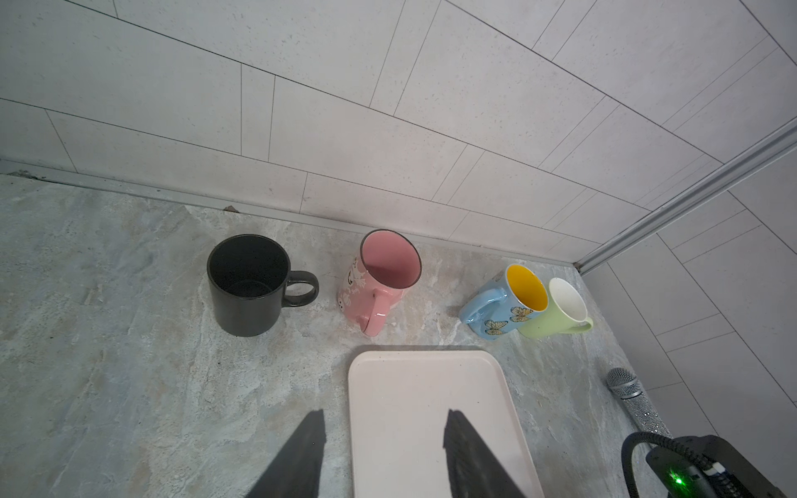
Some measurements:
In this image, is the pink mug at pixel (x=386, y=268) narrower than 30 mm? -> No.
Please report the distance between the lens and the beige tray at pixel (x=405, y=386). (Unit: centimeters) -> 39.0
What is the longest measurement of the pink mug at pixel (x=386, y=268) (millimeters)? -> 131
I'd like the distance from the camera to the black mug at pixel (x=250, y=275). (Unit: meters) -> 0.365
